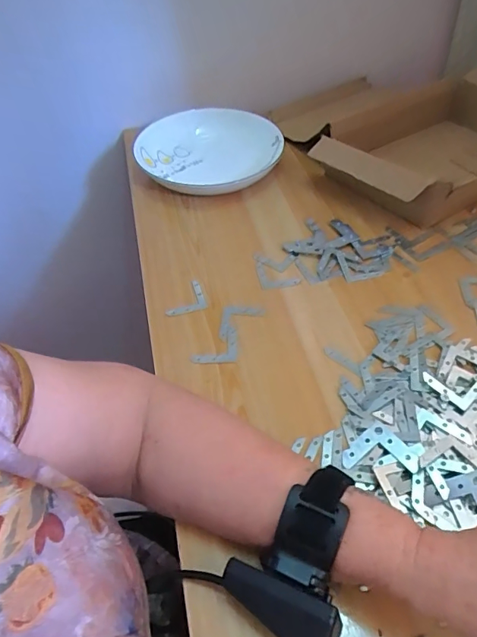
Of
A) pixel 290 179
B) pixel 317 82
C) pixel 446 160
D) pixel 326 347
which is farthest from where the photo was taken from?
pixel 317 82

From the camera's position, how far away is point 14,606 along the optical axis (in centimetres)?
16.6

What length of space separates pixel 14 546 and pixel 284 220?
0.46 m

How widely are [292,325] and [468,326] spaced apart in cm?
16.9

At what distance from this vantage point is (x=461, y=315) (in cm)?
44.5

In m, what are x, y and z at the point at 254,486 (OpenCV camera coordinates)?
(0.010, 0.100, 0.268)

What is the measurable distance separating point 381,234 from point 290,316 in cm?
17.9

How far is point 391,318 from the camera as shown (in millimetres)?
443

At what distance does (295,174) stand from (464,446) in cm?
40.6

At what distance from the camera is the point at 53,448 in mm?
250

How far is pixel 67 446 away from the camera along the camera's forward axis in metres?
0.26

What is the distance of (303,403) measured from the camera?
0.38 m

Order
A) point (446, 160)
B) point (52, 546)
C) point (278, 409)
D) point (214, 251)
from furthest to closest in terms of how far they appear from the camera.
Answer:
point (446, 160) > point (214, 251) > point (278, 409) > point (52, 546)

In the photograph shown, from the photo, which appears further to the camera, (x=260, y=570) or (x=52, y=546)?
(x=260, y=570)

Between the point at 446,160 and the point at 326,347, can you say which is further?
the point at 446,160

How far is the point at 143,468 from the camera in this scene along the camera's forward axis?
294 millimetres

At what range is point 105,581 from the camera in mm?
197

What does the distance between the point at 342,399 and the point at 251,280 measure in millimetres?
171

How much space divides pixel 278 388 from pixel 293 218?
250mm

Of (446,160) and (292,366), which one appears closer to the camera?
(292,366)

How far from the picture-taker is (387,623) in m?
0.28

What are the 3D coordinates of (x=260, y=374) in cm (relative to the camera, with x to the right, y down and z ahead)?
(2.0, 5.0, 40.2)

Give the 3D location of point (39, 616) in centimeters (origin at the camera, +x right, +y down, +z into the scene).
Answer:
(-7.5, 11.3, 17.1)
